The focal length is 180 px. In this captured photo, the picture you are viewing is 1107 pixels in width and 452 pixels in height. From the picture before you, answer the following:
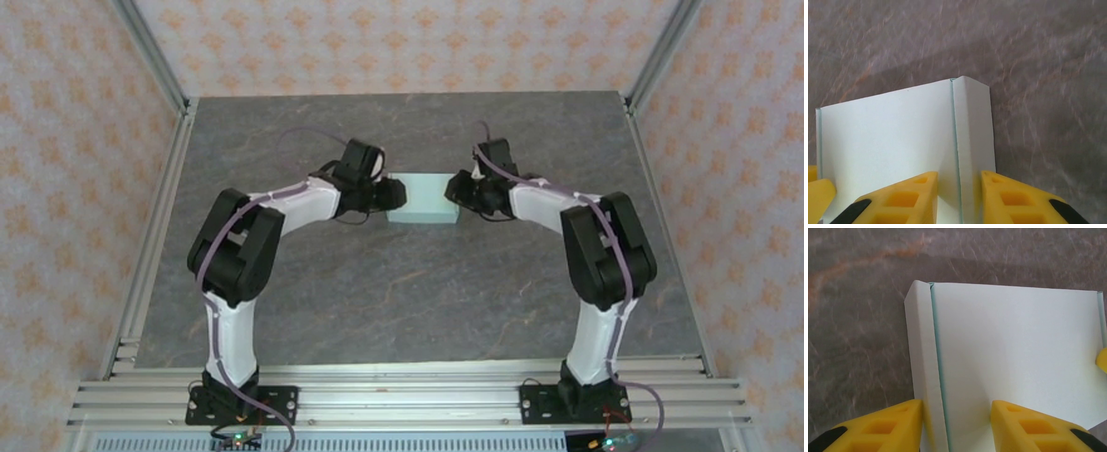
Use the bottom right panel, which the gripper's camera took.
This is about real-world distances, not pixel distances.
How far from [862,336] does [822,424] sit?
0.051 meters

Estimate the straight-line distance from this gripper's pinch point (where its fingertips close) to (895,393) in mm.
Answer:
43

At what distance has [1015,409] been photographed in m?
0.079

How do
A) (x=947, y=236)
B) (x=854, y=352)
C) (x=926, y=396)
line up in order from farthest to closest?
(x=947, y=236) → (x=854, y=352) → (x=926, y=396)

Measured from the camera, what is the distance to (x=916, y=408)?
0.262 ft

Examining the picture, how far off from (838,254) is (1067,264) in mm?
217

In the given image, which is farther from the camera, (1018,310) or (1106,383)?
(1106,383)

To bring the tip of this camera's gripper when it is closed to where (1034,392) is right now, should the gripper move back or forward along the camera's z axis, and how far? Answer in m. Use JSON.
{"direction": "forward", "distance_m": 0.018}

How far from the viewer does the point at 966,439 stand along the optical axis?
0.285 feet

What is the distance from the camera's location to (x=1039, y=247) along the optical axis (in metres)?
0.181

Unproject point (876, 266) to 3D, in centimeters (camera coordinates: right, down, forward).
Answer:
(-4.8, -4.6, 11.3)

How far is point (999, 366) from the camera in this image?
10.1cm

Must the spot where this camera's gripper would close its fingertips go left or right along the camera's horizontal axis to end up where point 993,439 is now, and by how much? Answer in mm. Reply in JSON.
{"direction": "right", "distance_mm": 18}

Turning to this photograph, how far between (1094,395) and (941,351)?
5.15 inches

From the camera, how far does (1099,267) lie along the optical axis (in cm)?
23.0

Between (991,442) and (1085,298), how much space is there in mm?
128

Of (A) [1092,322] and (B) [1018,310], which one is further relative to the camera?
(A) [1092,322]

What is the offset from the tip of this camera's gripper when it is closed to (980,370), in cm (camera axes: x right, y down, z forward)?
(1.2, -1.9, 0.1)

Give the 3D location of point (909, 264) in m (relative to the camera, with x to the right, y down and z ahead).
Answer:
(-0.030, -0.050, 0.122)

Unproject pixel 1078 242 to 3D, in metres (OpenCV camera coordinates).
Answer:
(0.144, -0.115, 0.213)

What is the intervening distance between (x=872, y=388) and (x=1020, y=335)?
9.3 centimetres

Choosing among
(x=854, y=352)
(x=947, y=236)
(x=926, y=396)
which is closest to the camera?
(x=926, y=396)

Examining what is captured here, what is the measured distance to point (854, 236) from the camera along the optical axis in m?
0.108

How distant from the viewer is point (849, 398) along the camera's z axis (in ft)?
0.335

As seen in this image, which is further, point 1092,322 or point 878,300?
point 1092,322

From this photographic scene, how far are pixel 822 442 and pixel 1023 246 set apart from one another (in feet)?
0.646

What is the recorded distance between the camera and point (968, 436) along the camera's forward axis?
8.8 cm
